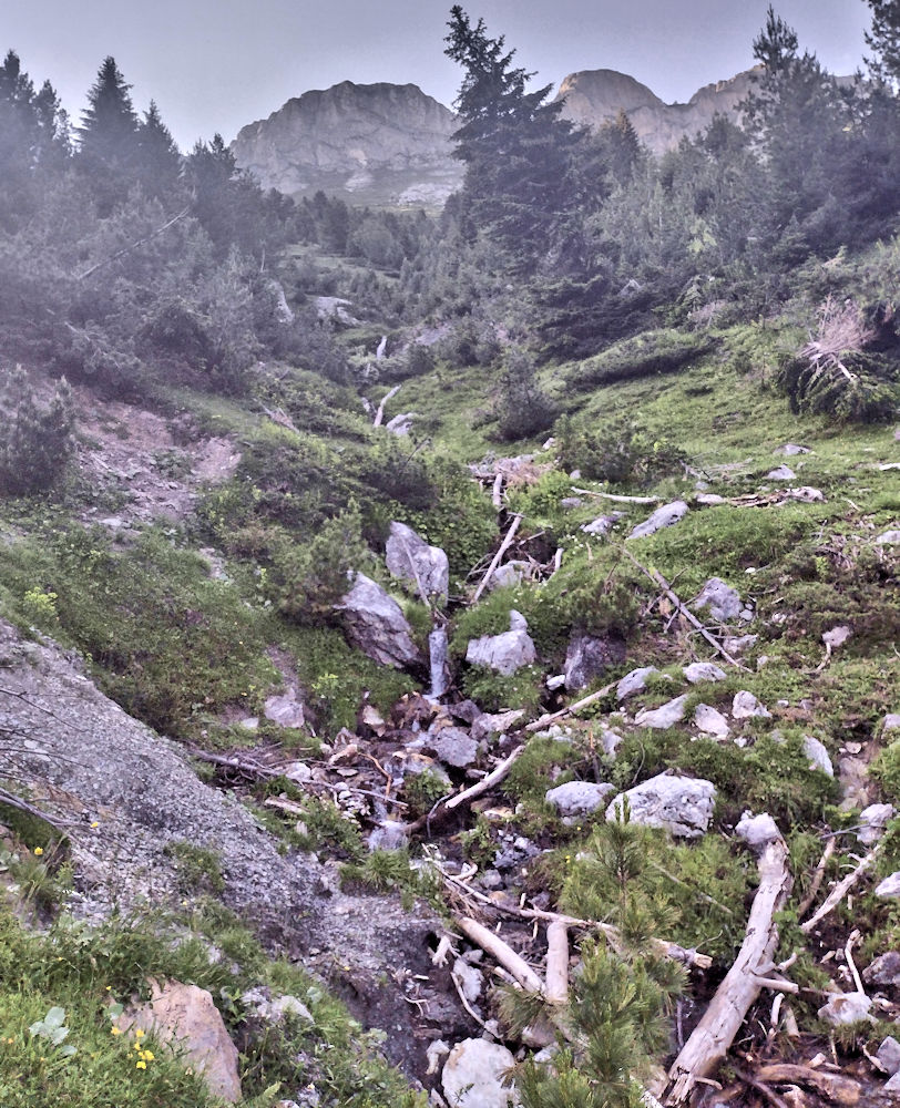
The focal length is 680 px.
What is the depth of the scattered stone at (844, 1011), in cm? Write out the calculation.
Edges: (818, 1012), (872, 1007)
Real span ~ 36.7 cm
Apparent span = sqrt((872 - 818)**2 + (1012 - 1007)**2) = 54 px
Distance from the camera = focal length * real span / apparent span = 680 * 36.7 / 54 = 462.1 cm
